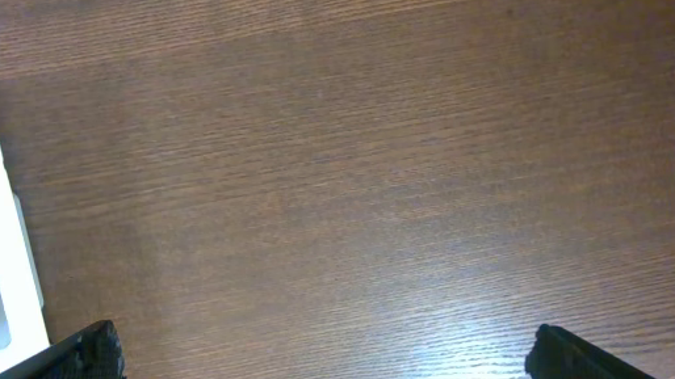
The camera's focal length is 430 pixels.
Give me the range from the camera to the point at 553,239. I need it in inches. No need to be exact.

About 12 inches.

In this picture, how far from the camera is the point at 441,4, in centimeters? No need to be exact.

About 29 centimeters.

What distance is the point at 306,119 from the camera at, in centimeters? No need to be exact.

About 29 centimeters.

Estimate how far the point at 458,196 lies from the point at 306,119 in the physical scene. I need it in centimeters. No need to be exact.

About 12 centimeters.

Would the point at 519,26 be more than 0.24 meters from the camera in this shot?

Yes.

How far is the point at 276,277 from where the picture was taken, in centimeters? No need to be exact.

About 29 centimeters.

